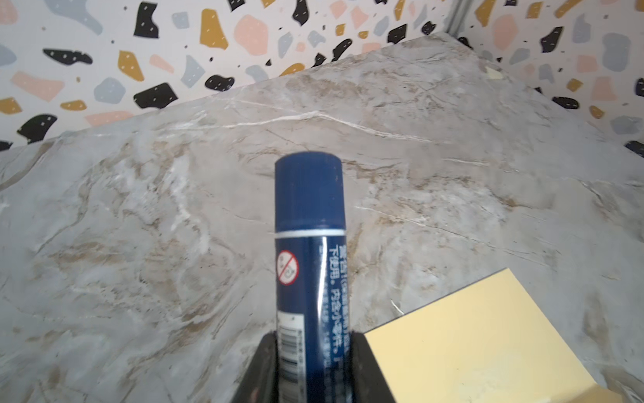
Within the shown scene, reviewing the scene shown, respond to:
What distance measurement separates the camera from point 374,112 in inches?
16.82

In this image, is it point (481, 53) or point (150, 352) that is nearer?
point (150, 352)

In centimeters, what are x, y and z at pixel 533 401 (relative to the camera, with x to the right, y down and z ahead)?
(18.2, 16.0, 22.6)

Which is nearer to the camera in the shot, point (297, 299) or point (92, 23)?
point (297, 299)

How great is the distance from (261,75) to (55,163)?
321mm

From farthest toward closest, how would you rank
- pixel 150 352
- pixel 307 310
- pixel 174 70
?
pixel 174 70
pixel 150 352
pixel 307 310

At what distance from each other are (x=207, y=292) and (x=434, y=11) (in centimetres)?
69.8

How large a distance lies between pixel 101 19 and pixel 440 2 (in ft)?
2.078

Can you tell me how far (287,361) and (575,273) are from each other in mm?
375

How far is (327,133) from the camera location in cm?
39.2

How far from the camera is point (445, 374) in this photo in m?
0.231

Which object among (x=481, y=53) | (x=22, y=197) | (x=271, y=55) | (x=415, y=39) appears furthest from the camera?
(x=481, y=53)

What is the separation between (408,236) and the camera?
1.001 feet

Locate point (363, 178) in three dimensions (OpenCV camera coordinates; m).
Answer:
(0.055, -0.028, 0.349)

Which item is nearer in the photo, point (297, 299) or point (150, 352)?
point (297, 299)

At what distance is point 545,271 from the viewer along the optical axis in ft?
0.971

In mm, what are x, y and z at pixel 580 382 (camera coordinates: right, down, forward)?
(233, 152, 238)

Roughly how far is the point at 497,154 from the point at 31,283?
581 mm

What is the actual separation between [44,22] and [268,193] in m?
0.307

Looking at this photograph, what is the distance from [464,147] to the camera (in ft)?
1.307

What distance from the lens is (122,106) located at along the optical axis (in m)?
0.386

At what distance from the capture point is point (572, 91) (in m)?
0.516

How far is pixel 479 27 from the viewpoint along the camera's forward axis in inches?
23.87
